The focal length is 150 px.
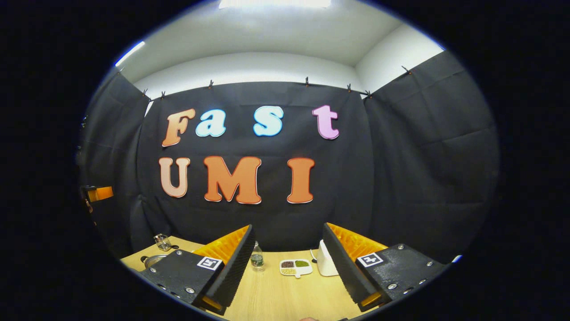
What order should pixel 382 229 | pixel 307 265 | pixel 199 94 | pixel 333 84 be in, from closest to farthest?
pixel 307 265
pixel 382 229
pixel 199 94
pixel 333 84

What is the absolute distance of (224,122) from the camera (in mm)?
799

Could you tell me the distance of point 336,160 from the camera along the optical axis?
842 millimetres

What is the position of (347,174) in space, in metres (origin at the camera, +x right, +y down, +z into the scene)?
(0.381, 0.069, 0.822)

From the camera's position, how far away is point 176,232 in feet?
2.19

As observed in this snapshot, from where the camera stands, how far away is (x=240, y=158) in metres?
0.78

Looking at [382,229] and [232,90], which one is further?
[232,90]

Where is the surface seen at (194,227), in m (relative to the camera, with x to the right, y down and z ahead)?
(-0.596, 0.465, 0.691)

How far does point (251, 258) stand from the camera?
46.0 cm

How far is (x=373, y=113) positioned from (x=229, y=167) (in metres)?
1.07

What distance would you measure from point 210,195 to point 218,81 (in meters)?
0.97

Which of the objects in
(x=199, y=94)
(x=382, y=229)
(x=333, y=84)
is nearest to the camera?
(x=382, y=229)

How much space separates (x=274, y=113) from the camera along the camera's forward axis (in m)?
0.83

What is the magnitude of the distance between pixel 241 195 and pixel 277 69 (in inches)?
51.78

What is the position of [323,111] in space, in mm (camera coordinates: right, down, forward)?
(250, -399, 868)

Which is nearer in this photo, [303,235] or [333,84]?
[303,235]

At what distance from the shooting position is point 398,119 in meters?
0.63

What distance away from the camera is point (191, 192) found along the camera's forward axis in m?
0.72

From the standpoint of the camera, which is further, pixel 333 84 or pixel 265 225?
pixel 333 84

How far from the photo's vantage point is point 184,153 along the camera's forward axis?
2.428ft

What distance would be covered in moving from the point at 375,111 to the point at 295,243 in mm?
1166

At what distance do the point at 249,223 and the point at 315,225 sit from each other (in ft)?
1.29

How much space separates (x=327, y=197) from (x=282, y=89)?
0.87m
